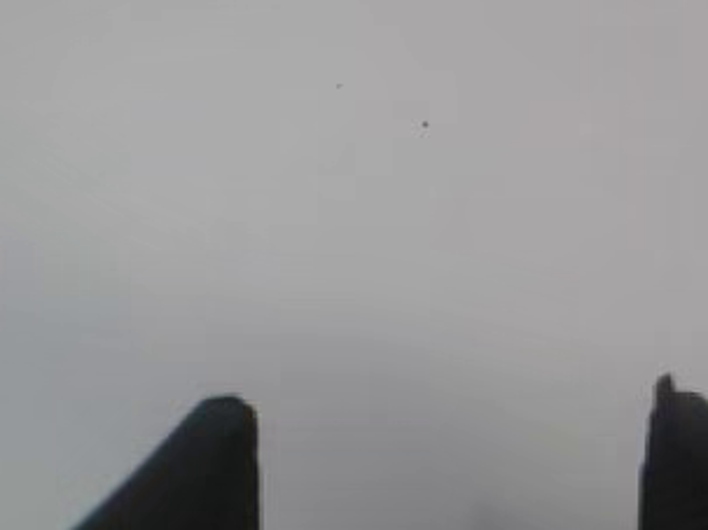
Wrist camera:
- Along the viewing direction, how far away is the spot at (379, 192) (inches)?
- 12.2 in
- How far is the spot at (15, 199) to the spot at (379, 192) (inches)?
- 3.8 in
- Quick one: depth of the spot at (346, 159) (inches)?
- 12.2 in
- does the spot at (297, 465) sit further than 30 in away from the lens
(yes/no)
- no
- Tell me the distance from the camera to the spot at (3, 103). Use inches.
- 12.2 in
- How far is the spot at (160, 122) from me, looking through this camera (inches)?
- 12.2 in
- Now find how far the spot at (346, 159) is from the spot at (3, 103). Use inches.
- 3.6 in
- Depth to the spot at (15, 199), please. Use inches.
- 12.2 in
